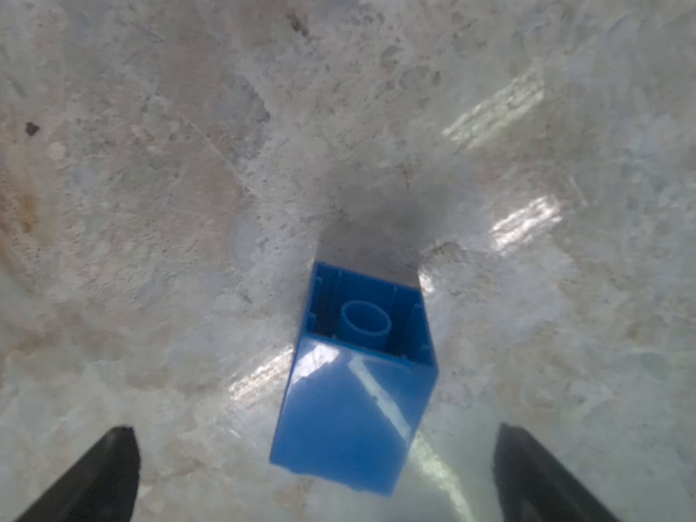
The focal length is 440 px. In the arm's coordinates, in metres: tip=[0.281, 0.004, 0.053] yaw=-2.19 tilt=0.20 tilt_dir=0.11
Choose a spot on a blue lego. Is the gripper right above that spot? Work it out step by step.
Blue lego: pixel (353, 406)
Where the gripper would land: (320, 412)
Offset right in the picture ≈ 0.008 m
Offset up in the picture ≈ 0.003 m
Picture right, in the arm's axes = (cos(yaw), sin(yaw)) = (cos(-2.19), sin(-2.19)) = (-0.580, -0.814)
Picture up, in the arm's axes = (-sin(yaw), cos(yaw)) = (0.814, -0.580)
Move = offset right × picture right + offset up × picture up = 0.008 × (-0.580, -0.814) + 0.003 × (0.814, -0.580) = (-0.002, -0.008) m
Goal = tip + move = (0.281, 0.004) + (-0.002, -0.008) = (0.279, -0.004) m
Length of the move = √((-0.002)² + (-0.008)²) = 0.008 m
Lined up (within 0.02 m)? 0.008 < 0.02, so yes
